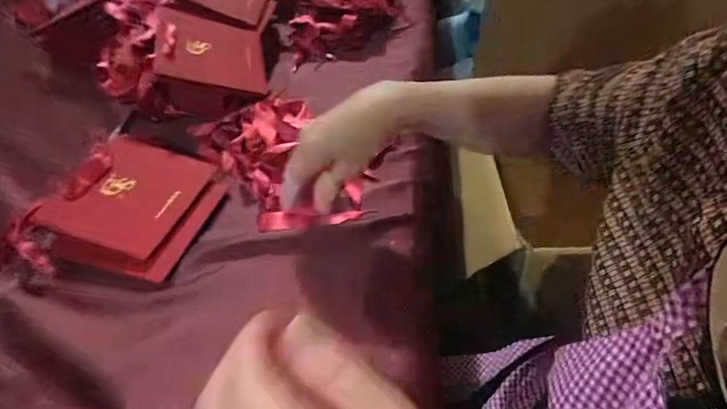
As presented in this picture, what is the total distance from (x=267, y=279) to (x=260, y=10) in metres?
0.54

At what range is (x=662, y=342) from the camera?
0.22 metres

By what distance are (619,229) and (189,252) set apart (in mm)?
403

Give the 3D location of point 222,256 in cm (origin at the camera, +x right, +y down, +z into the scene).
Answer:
(-14.8, 5.4, 41.8)

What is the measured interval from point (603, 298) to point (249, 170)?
40.0 cm

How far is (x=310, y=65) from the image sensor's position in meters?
0.68

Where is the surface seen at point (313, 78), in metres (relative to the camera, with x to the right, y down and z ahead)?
(-0.086, -0.216, 0.688)

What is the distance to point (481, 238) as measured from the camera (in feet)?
2.17

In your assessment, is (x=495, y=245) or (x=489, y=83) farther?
(x=495, y=245)

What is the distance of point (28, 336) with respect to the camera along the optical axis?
36.5 cm

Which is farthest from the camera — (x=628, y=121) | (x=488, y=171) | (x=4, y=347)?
(x=488, y=171)

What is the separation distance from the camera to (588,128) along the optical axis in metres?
0.34

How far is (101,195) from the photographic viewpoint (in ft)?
1.49

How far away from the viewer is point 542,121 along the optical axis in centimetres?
42.0

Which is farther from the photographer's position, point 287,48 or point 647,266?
point 287,48

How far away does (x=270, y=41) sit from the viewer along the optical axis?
0.72 meters

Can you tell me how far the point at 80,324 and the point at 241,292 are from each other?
5.79 inches

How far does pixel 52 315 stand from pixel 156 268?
96 mm

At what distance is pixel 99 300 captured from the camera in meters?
0.40

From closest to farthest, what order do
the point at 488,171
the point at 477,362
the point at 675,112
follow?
the point at 675,112, the point at 477,362, the point at 488,171

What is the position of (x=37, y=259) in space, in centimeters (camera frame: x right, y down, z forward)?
(-33.2, 5.6, 40.7)

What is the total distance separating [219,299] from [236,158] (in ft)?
0.60

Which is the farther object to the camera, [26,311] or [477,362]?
[477,362]
